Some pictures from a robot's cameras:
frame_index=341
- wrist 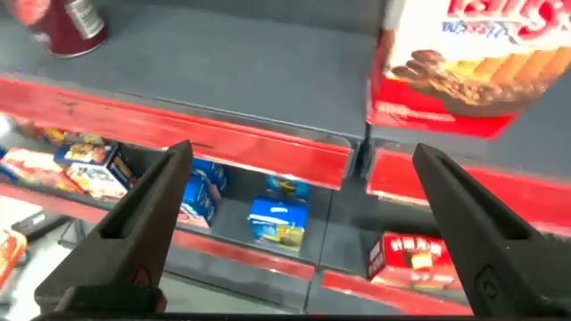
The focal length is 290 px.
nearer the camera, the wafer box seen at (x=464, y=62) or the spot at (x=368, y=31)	wafer box seen at (x=464, y=62)
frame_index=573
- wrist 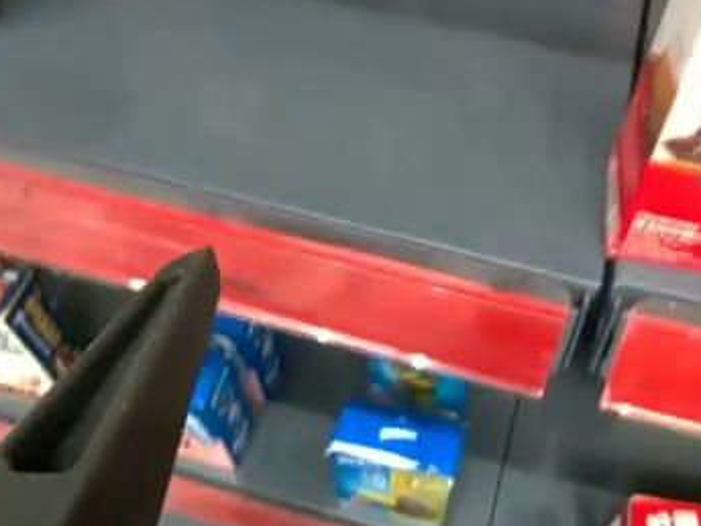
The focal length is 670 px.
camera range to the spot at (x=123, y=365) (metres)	0.096
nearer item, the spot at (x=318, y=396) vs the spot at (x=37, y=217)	spot at (x=37, y=217)
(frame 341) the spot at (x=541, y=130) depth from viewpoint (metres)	0.228
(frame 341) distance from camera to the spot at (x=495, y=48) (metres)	0.162
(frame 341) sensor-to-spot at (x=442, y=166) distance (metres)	0.105
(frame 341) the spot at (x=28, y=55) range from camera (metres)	0.293
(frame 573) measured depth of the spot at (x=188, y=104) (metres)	0.303
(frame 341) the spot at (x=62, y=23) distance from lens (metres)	0.272
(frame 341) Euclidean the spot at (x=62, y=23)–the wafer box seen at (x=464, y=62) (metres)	0.337
